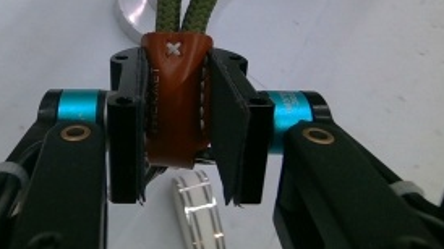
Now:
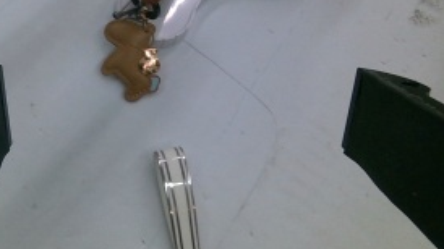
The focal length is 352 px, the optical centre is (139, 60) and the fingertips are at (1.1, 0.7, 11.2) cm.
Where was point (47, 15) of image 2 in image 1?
[34, 16]
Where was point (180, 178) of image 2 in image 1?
[204, 202]
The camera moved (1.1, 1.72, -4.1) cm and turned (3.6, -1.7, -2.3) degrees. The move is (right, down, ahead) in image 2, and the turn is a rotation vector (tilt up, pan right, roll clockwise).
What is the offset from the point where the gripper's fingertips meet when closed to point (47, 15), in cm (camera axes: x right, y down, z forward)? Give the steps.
Match in image 1: (34, 16)
Lens distortion: small
Without the rotation = (34, 16) rotated by (-3.6, 1.7, 2.3) degrees = (47, 35)
Disparity in y = 35 - 15 = 20 px
Pixels from centre = 35 - 60 = -25 px
Depth = (focal length * move down - pixels from centre * move ahead) / disparity = (352 * 1.72 - (-25) * (-4.1)) / 20 = (605.44 - 102.5) / 20 = 502.94 / 20 = 25.1 cm
Right of the camera = (x - centre x) * depth / focal length = (47 - 139) * 25.1 / 352 = -6.6 cm
Down from the camera = (y - centre y) * depth / focal length = (15 - 60) * 25.1 / 352 = -3.2 cm
Offset = (right, down, depth) - fingertips = (-6.6, -3.2, 25.1) - (1.1, 0.7, 11.2) = (-7.7, -3.9, 13.9) cm
Between the fingers? no
